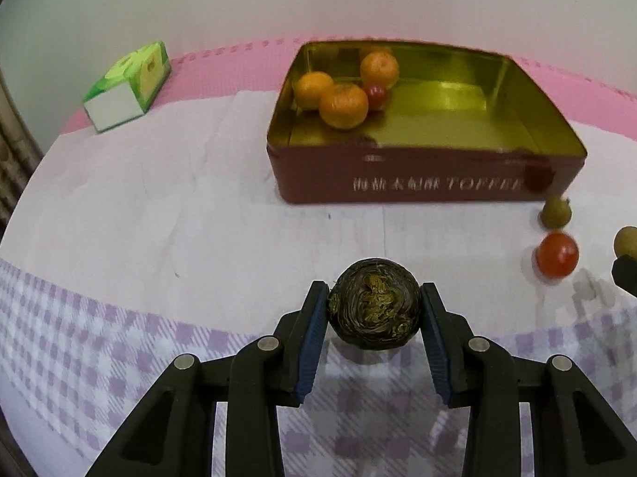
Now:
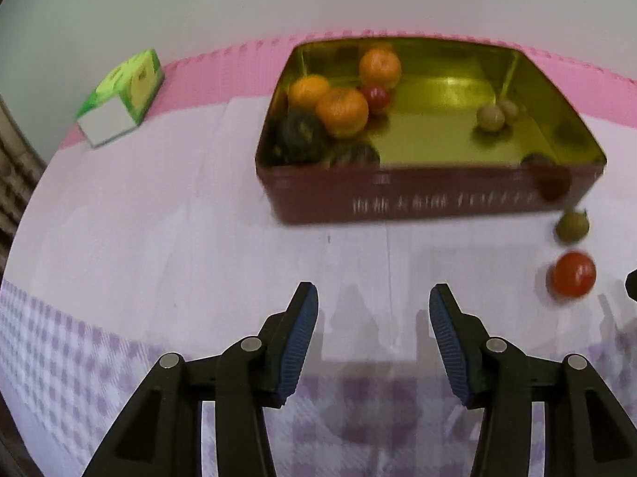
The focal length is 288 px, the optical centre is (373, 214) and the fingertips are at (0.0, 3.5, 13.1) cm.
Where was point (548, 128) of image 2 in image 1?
[534, 127]
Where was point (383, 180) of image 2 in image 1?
[382, 159]
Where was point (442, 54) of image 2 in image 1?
[437, 59]
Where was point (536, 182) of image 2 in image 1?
[521, 171]
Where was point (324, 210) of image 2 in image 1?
[326, 188]
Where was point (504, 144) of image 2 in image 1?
[493, 138]
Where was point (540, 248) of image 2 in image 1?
[525, 231]
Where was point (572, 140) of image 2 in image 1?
[556, 136]
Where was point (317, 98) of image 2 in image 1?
[321, 92]
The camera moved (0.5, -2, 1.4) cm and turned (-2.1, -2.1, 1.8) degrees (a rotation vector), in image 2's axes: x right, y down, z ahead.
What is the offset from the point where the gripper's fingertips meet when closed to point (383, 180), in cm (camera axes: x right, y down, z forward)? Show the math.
Match in image 1: (382, 159)
Lens distortion: small
Without the rotation = (382, 159) rotated by (2.1, 2.1, -1.8) degrees = (391, 147)
Parallax in y = 147 - 180 = -33 px
Pixels from centre = 147 - 214 = -67 px
Depth = (focal length · move down - pixels from centre · move ahead) / parallax = (288 · (-2) - (-67) · 1.4) / (-33) = (-576 - (-93.8)) / (-33) = -482.2 / (-33) = 14.6 cm
Right of the camera = (x - centre x) · depth / focal length = (383 - 373) · 14.6 / 288 = 0.5 cm
Down from the camera = (y - centre y) · depth / focal length = (180 - 214) · 14.6 / 288 = -1.7 cm
From the fingertips = (right, down, depth) - fingertips = (0.5, -1.7, 14.6) - (0.0, 3.5, 13.1) = (0.5, -5.2, 1.5) cm
Between the fingers? no
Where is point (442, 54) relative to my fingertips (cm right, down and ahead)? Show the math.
Match in image 1: (437, 59)
Lens distortion: large, but it has little effect on this depth
Without the rotation = (437, 59) rotated by (2.1, 2.1, -1.8) degrees = (444, 41)
Parallax in y = 41 - 54 = -13 px
Pixels from centre = 41 - 214 = -173 px
Depth = (focal length · move down - pixels from centre · move ahead) / parallax = (288 · (-2) - (-173) · 1.4) / (-13) = (-576 - (-242.2)) / (-13) = -333.8 / (-13) = 25.7 cm
Right of the camera ≈ 7.1 cm
Down from the camera ≈ -16.5 cm
From the fingertips = (right, down, depth) - fingertips = (7.1, -16.5, 25.7) - (0.0, 3.5, 13.1) = (7.1, -20.0, 12.6) cm
Between the fingers? no
